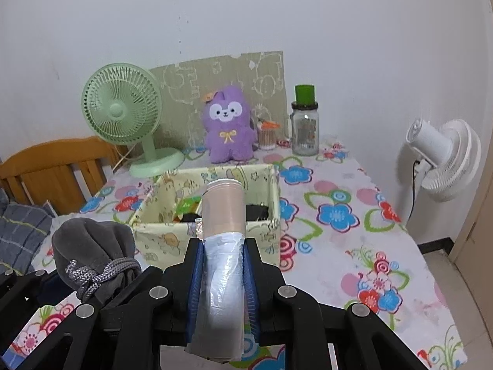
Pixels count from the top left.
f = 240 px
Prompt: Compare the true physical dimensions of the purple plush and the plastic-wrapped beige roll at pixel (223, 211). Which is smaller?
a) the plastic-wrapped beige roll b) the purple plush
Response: a)

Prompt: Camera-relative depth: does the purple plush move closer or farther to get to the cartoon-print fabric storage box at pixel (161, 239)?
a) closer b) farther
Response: a)

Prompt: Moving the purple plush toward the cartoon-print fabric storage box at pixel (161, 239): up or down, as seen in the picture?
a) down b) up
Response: a)

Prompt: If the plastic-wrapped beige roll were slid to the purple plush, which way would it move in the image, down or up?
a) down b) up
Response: b)

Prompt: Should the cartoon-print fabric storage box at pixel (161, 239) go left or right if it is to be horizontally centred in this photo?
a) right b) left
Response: a)

